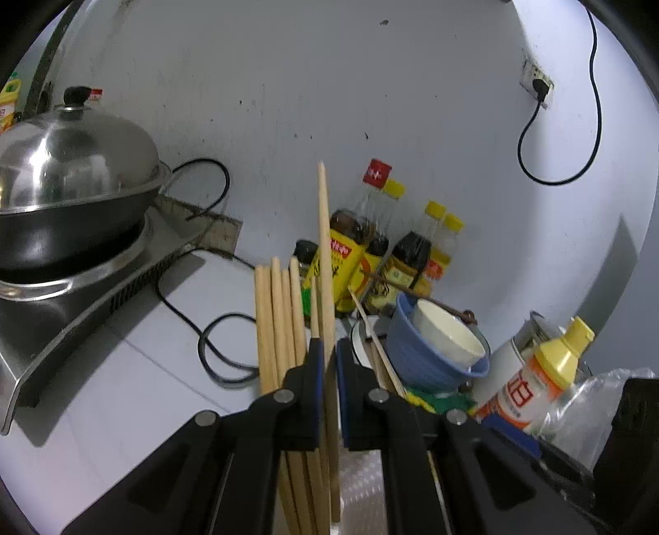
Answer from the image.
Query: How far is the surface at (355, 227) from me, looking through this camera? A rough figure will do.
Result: Estimated at 13 inches.
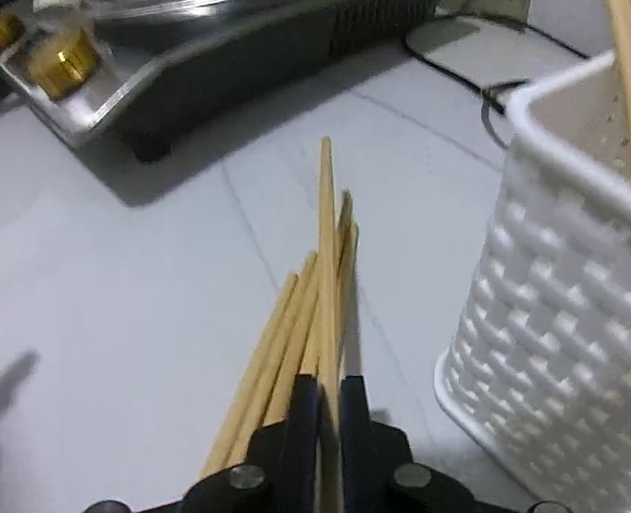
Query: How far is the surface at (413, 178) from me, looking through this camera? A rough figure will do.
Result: Estimated at 10 inches.
